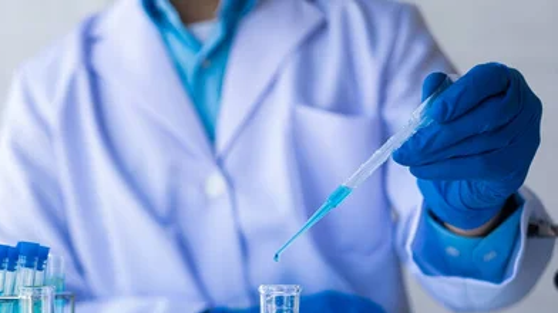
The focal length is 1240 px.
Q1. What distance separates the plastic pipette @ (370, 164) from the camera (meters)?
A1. About 0.890 m.

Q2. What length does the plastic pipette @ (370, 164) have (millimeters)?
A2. About 184 mm.

